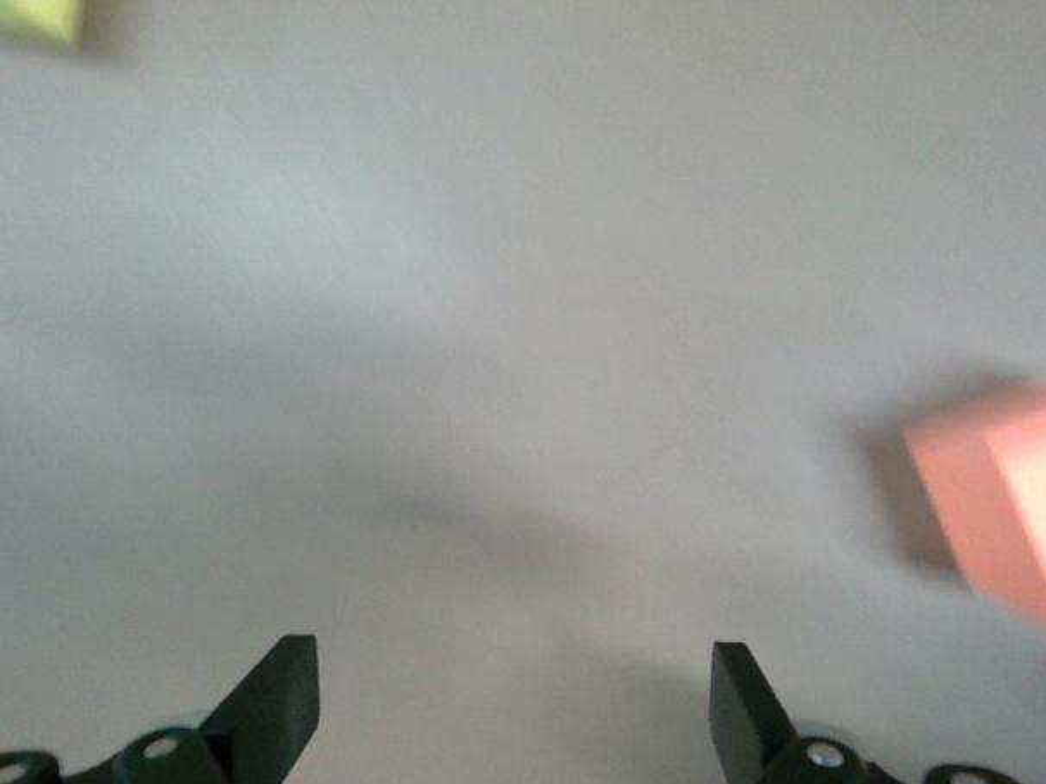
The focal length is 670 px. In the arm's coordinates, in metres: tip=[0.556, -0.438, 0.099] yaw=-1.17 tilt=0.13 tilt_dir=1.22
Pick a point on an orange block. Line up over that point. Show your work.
Orange block: pixel (1019, 518)
Spot straight below the gripper: (558, 578)
Error right in the picture: about 0.142 m
Error up in the picture: about 0.031 m
Picture right, in the arm's axes = (cos(yaw), sin(yaw)) = (cos(-1.17), sin(-1.17)) = (0.390, -0.921)
Picture up, in the arm's axes = (-sin(yaw), cos(yaw)) = (0.921, 0.390)
Move = error right * picture right + error up * picture up = 0.142 * (0.390, -0.921) + 0.031 * (0.921, 0.390) = (0.084, -0.119) m
Goal = tip + move = (0.556, -0.438) + (0.084, -0.119) = (0.640, -0.557) m
Length of the move = sqrt(0.084^2 + (-0.119)^2) = 0.146 m
Lined up to begin with (within 0.02 m)? 0.146 >= 0.02, so no
